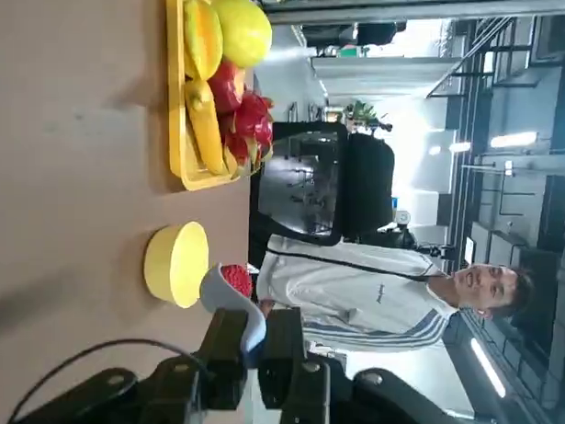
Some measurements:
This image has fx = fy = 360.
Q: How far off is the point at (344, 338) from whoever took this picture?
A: 1.29 meters.
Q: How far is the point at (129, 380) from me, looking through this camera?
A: 0.10 meters.
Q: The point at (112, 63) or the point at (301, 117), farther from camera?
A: The point at (301, 117).
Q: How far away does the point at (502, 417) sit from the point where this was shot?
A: 4.88 meters.
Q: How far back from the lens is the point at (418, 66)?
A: 5.64 meters.
